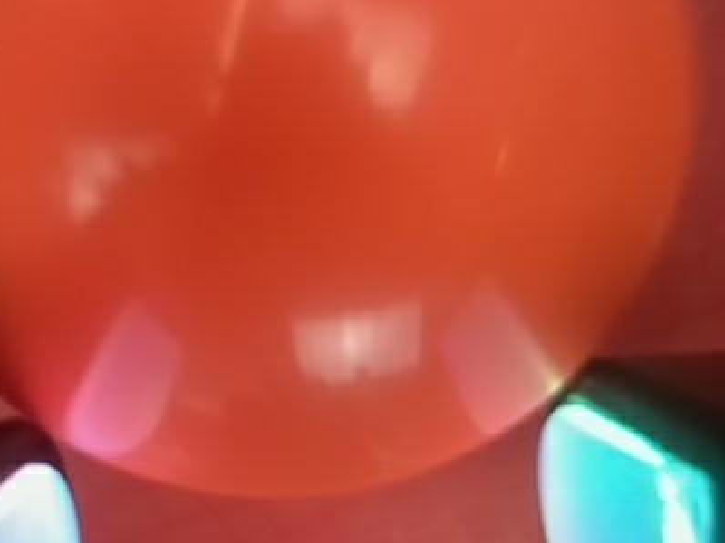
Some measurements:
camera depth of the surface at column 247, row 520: 85mm
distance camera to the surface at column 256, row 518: 85mm
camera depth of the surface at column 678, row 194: 79mm
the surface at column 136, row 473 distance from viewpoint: 82mm
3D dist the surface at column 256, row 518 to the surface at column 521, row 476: 38mm
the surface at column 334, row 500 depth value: 85mm
